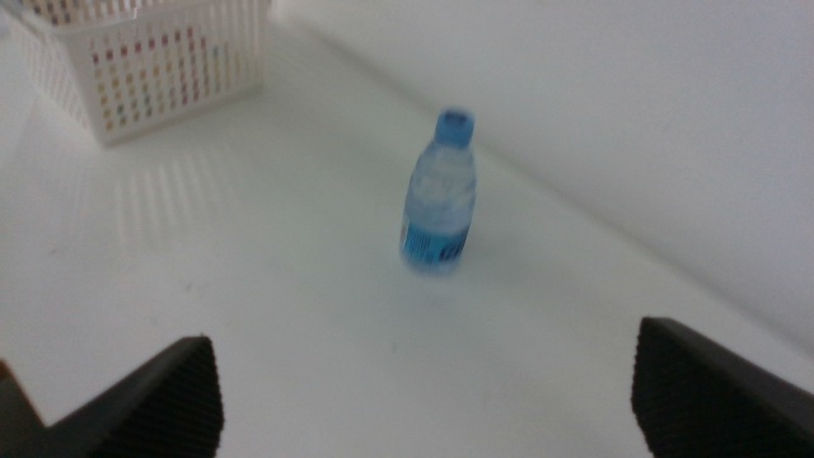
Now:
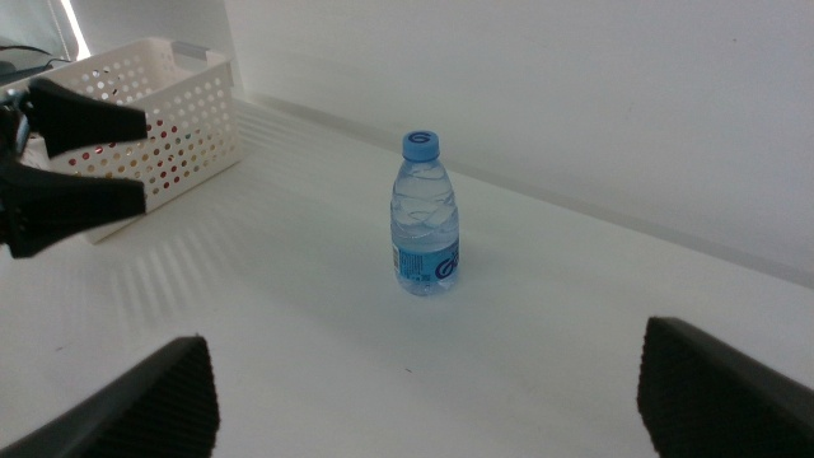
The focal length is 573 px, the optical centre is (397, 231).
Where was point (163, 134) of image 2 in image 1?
[191, 45]
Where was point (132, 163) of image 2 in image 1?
[155, 70]
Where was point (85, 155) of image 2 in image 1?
[109, 54]
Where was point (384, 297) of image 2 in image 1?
[384, 266]
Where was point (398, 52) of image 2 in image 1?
[448, 14]
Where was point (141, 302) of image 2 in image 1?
[142, 219]
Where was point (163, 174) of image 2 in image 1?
[184, 89]
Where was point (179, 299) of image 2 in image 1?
[181, 225]
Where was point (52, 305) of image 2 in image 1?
[52, 204]
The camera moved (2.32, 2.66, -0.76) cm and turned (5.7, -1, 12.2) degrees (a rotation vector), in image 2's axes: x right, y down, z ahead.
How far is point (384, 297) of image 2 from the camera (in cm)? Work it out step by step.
In image 1: (384, 266)
Lens distortion: small
Without the rotation = (384, 266) rotated by (-5.7, 1, -12.2) degrees = (408, 324)
Shift in y = 324 - 297 = 27 px
Pixels from centre = 324 - 231 = 93 px
Depth = (focal length × move down - pixels from centre × move ahead) / shift = (573 × 2.66 - 93 × (-0.76)) / 27 = (1524.18 - (-70.68)) / 27 = 1594.86 / 27 = 59.1 cm
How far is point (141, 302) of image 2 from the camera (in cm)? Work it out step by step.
In image 1: (142, 219)
Lens distortion: small
Without the rotation = (142, 219) rotated by (-5.7, 1, -12.2) degrees = (161, 329)
Shift in y = 329 - 302 = 27 px
Pixels from centre = 329 - 231 = 98 px
Depth = (focal length × move down - pixels from centre × move ahead) / shift = (573 × 2.66 - 98 × (-0.76)) / 27 = (1524.18 - (-74.48)) / 27 = 1598.66 / 27 = 59.2 cm
